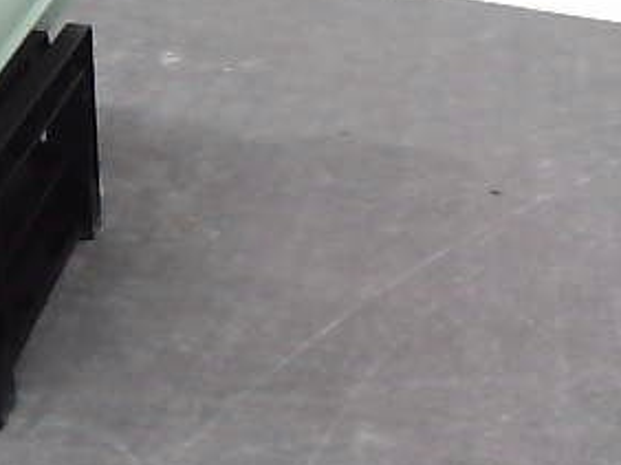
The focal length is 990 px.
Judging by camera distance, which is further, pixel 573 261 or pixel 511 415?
pixel 573 261

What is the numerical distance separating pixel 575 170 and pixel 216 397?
0.243 meters

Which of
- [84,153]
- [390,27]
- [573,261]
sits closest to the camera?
[84,153]

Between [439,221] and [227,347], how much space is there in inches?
4.97

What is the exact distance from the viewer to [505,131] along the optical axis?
0.508 meters

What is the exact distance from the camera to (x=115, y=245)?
0.380 metres

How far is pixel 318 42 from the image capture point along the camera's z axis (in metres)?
0.586

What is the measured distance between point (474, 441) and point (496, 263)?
11.0cm

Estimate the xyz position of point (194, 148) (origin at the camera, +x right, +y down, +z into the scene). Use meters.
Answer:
(-0.050, -0.037, 0.455)

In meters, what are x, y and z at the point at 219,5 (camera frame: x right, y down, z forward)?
(-0.053, -0.135, 0.618)

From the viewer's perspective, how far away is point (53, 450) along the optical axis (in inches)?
11.30

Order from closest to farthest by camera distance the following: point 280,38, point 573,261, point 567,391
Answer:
point 567,391 → point 573,261 → point 280,38

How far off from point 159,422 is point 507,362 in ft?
0.391

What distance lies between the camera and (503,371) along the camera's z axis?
0.333m

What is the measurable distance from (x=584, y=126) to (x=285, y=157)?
17.2 centimetres

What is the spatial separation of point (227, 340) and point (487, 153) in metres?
0.198

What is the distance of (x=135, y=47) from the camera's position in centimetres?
54.7

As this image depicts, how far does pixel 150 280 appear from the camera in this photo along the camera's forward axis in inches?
14.31

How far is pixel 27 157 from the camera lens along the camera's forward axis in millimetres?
300

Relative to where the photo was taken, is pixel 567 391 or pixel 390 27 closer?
pixel 567 391

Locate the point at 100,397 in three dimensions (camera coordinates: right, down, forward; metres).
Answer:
(-0.063, 0.050, 0.307)

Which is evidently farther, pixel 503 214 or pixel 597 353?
pixel 503 214

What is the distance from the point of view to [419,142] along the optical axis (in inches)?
19.13
